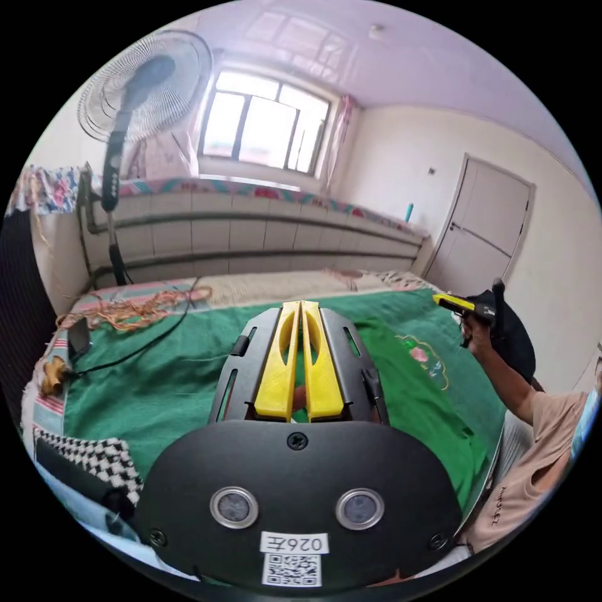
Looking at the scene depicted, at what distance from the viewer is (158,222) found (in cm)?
79.2

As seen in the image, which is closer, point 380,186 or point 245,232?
point 245,232

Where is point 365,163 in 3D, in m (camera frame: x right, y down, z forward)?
(1.280, -2.925, 2.732)

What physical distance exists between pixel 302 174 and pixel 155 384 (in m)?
3.70

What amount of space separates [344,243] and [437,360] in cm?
140.5

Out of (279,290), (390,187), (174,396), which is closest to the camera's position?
(174,396)

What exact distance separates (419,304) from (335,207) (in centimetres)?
102.7

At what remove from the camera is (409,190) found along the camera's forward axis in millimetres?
2337

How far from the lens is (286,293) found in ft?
2.33

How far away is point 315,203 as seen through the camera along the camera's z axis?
1242 millimetres

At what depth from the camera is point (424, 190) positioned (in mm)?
2138

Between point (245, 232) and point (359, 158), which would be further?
point (359, 158)

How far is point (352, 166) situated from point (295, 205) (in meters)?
3.11

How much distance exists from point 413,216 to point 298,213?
2.45 metres

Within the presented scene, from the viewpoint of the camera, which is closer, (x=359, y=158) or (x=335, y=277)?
(x=335, y=277)

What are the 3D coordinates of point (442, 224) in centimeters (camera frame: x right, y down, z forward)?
(224.6, -134.2, 211.4)

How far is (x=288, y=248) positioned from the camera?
1399 mm

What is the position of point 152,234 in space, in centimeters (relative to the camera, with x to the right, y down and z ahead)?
(-95.0, -45.9, 80.9)

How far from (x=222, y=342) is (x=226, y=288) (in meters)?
0.29

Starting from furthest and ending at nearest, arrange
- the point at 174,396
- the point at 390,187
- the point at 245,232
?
the point at 390,187 > the point at 245,232 > the point at 174,396

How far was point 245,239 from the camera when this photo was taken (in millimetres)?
1175

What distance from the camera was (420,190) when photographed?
7.198 feet

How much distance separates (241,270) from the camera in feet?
4.25
